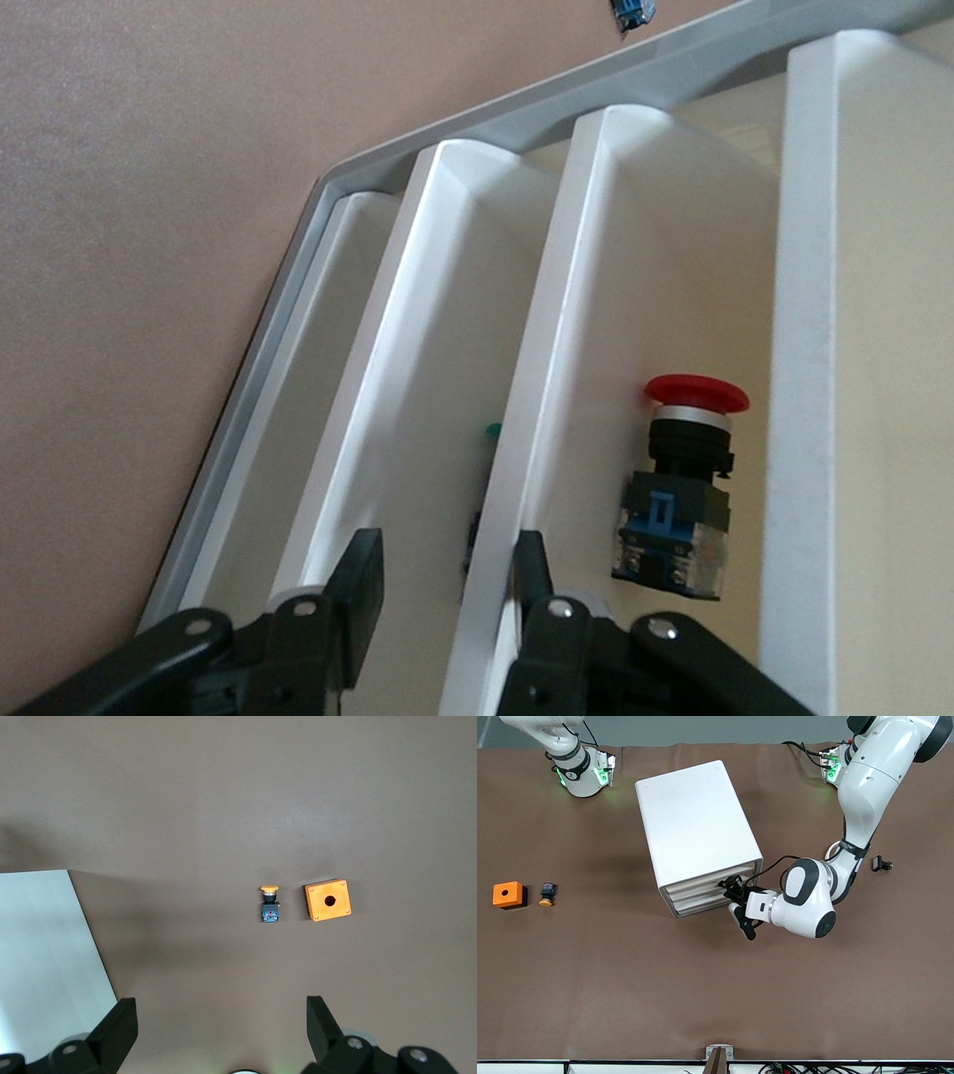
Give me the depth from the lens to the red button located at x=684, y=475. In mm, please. 219
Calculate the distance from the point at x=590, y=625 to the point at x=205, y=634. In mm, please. 75
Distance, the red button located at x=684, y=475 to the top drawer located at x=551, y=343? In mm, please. 87
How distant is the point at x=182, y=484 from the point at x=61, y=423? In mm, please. 50
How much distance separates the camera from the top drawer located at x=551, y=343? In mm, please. 173
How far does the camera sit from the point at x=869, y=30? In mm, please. 152
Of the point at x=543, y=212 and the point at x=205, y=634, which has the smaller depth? point at x=205, y=634
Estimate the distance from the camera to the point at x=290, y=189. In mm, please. 274
